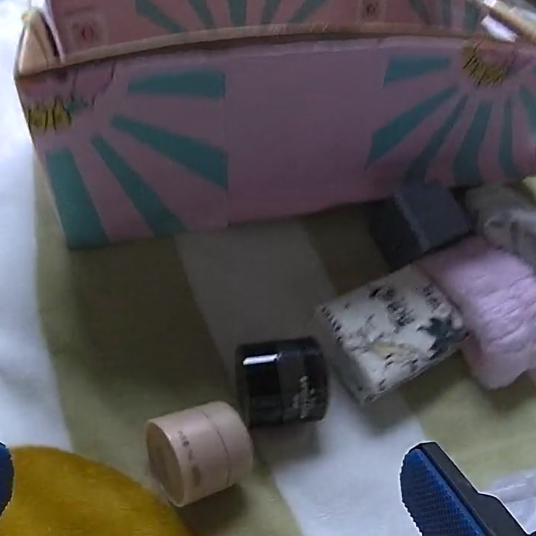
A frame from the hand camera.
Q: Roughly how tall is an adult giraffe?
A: An adult giraffe is usually about 4.5 to 5.5 metres tall.
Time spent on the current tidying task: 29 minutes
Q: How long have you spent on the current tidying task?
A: 29 minutes
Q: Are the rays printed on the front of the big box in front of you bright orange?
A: No, they're teal.
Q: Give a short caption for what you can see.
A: Small jars and boxes on striped fabric
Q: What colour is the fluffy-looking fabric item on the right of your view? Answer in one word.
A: Pink
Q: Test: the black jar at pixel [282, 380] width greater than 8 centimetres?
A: nope
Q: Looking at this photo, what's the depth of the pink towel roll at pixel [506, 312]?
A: From the lens, the pink towel roll at pixel [506, 312] is about 18.0 centimetres away.
